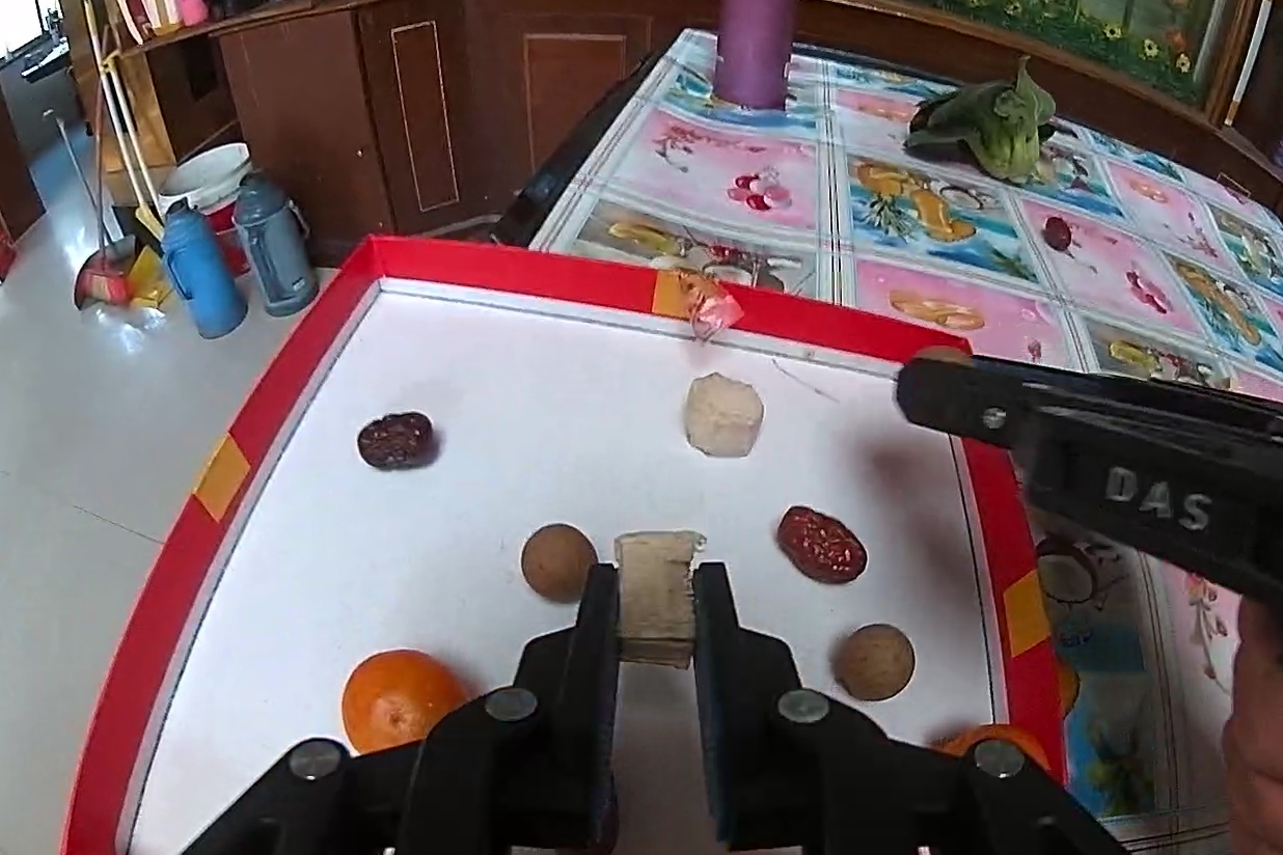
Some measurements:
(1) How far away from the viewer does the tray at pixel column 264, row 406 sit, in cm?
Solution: From the viewpoint of this photo, the tray at pixel column 264, row 406 is 19.0 centimetres away.
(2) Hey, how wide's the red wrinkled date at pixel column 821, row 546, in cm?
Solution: A gripper closing on the red wrinkled date at pixel column 821, row 546 needs an opening of about 2.0 centimetres.
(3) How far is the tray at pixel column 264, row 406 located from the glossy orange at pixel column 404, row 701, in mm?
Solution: Measured in 3D, the distance from the tray at pixel column 264, row 406 to the glossy orange at pixel column 404, row 701 is 120 millimetres.
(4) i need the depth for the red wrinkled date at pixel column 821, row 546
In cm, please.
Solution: From the viewpoint of this photo, the red wrinkled date at pixel column 821, row 546 is 18.7 centimetres away.
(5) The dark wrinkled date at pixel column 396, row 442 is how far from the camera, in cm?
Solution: Relative to the camera, the dark wrinkled date at pixel column 396, row 442 sits at a depth of 19.5 centimetres.
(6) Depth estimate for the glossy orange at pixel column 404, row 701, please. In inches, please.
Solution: The glossy orange at pixel column 404, row 701 appears at a camera distance of 5.1 inches.
